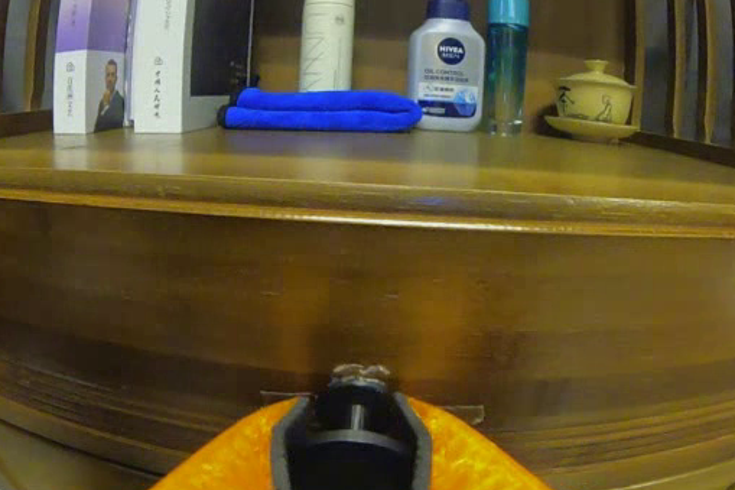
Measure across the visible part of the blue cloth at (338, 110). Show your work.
Actual size ≈ 13.5 cm
Edge pixels: (224, 108), (421, 113)
Size in the image = √((421 - 224)² + (113 - 108)²) = 197 px
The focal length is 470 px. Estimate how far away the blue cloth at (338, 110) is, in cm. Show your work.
Depth = focal length × actual size / size in the image = 470 × 13.5 / 197 = 32.2 cm
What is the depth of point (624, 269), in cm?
12.6
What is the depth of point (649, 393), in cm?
13.8
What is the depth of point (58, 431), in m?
0.157
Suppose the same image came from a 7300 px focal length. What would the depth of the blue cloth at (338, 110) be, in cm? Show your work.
Depth = focal length × actual size / size in the image = 7300 × 13.5 / 197 = 500.3 cm
